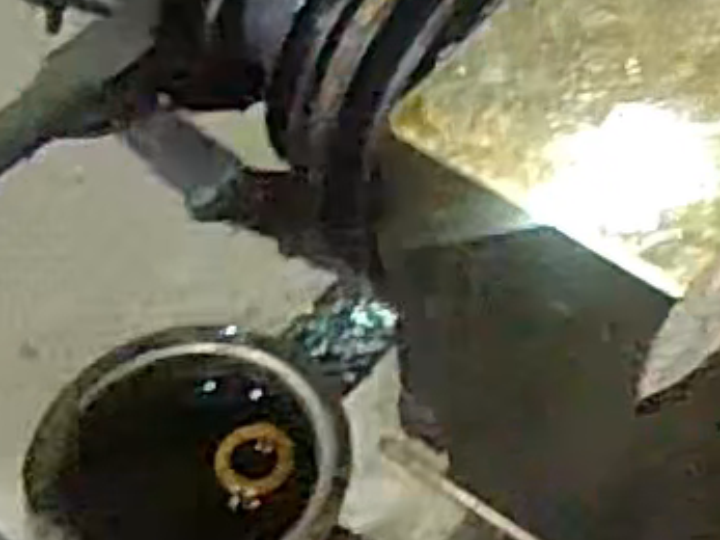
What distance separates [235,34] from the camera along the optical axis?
0.502m

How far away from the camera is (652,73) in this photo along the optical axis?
1.307ft

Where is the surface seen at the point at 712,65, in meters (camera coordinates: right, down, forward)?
(0.107, -0.062, 0.398)

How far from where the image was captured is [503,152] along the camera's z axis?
38.5cm

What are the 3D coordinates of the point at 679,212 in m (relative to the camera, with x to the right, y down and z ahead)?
(0.088, -0.016, 0.364)

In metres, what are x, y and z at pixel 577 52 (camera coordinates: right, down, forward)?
(0.067, -0.066, 0.405)

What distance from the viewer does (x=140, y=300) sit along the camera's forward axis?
1.704 metres

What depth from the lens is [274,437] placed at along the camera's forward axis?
62.9 centimetres

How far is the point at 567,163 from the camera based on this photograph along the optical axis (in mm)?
381

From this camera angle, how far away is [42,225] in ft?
5.481

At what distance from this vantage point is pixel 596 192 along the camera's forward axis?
0.374 metres

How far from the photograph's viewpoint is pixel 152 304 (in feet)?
5.585
